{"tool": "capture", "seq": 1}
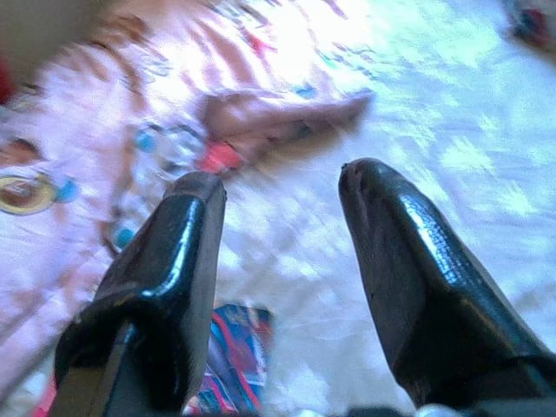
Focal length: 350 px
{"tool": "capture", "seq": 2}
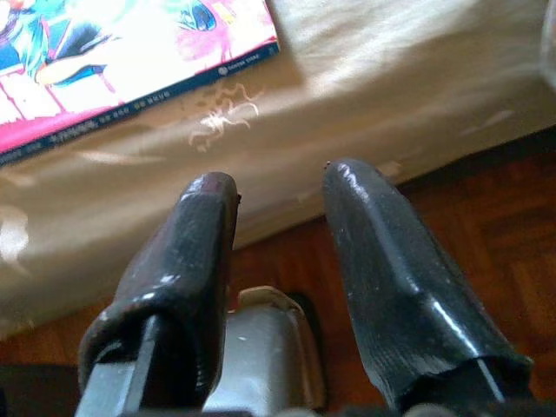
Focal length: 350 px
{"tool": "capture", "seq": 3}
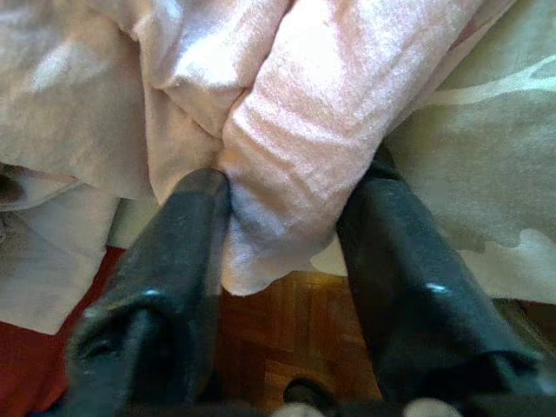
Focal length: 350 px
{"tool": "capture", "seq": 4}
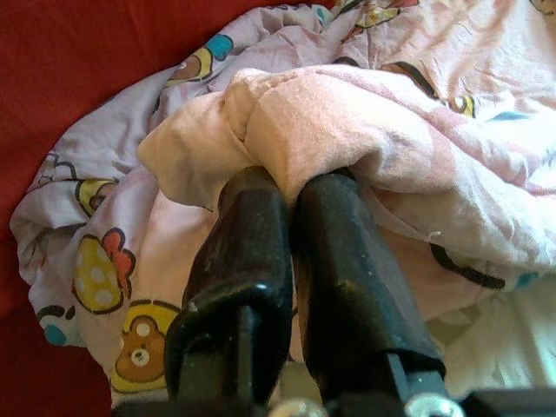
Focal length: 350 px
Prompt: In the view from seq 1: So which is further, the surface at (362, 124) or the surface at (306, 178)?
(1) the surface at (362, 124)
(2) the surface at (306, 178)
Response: (1)

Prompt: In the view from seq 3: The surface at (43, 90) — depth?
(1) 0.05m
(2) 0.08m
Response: (2)

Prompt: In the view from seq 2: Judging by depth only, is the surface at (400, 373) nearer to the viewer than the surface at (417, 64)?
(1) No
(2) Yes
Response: (2)

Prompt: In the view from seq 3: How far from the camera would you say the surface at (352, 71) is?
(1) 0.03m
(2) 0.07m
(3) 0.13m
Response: (2)

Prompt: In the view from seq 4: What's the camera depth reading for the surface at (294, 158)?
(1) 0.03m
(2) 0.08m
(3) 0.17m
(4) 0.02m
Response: (2)

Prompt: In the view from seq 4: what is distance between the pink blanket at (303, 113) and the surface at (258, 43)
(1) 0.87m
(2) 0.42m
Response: (2)

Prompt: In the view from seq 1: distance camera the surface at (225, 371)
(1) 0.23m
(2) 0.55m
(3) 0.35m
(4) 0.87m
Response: (3)

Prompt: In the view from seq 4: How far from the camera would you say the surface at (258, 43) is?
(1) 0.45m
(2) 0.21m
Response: (1)

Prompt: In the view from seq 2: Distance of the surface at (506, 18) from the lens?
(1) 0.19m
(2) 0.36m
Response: (1)

